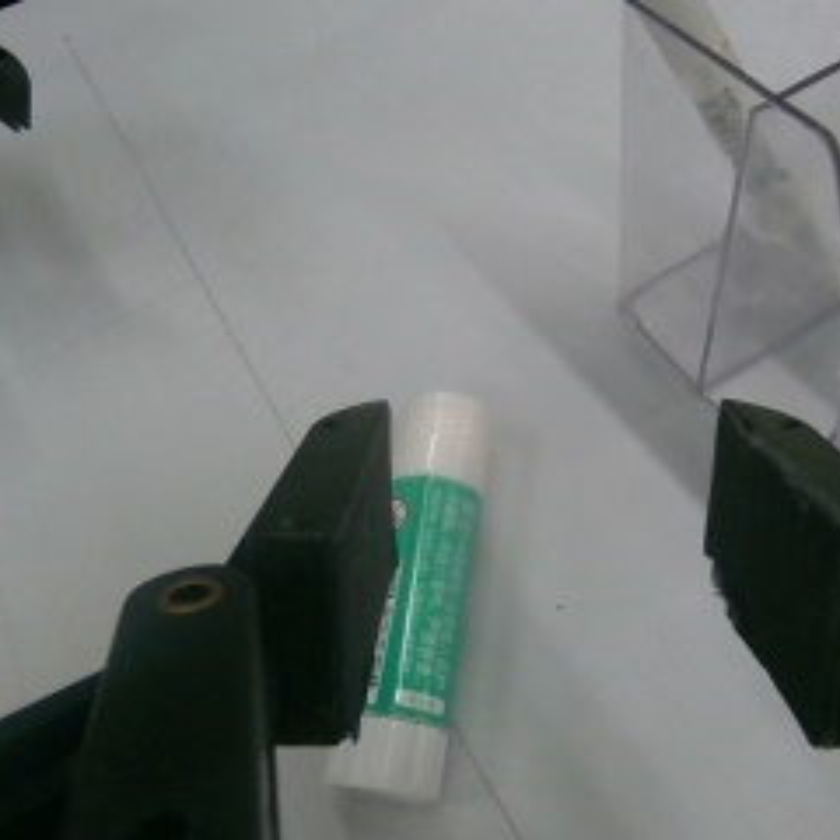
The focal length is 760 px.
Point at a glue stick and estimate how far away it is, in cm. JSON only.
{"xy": [390, 764], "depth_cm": 15.5}
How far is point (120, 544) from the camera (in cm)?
21.8
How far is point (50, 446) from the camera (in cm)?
23.9
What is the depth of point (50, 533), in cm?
22.3
